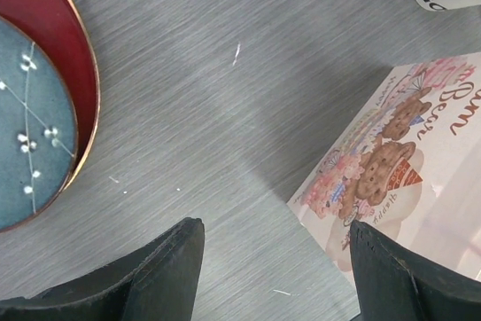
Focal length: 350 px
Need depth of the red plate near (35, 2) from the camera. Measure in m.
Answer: roughly 0.311 m
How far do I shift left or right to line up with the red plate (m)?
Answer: 0.218 m left
